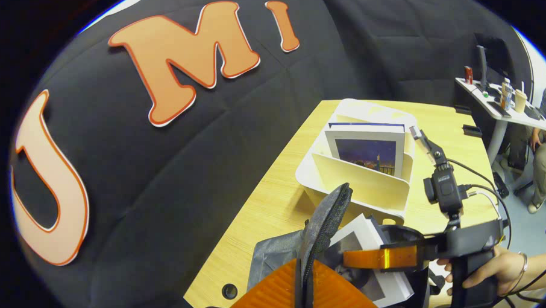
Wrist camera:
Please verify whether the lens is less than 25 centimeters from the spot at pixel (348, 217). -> no
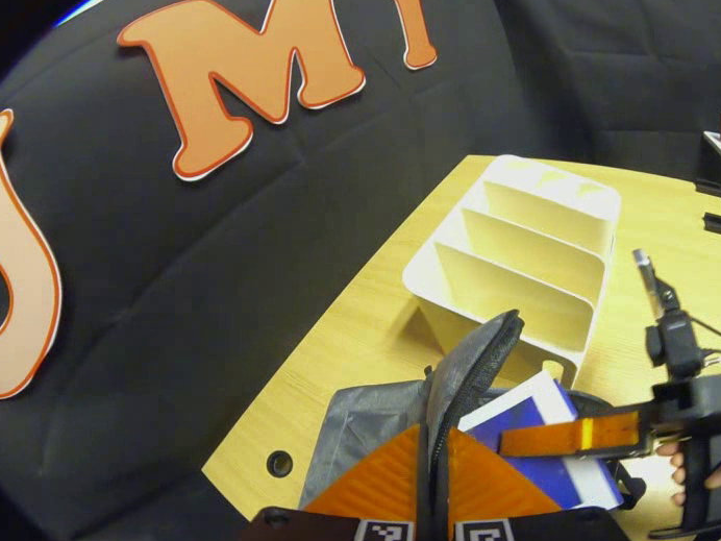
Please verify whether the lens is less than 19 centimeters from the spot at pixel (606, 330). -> no
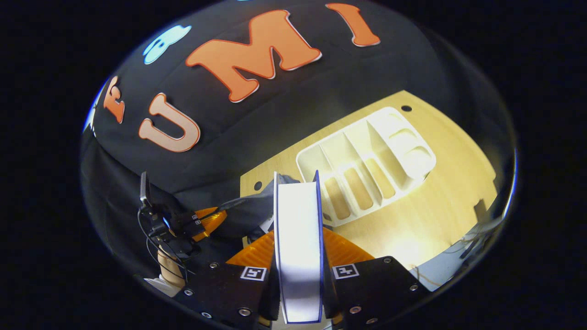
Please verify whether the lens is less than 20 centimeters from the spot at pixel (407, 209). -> no
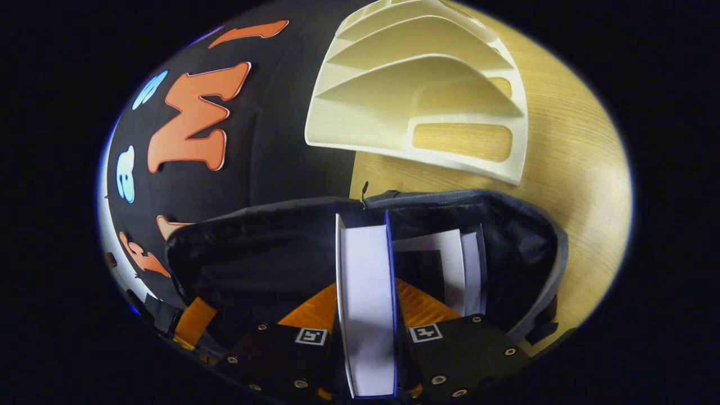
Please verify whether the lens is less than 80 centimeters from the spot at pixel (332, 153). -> yes
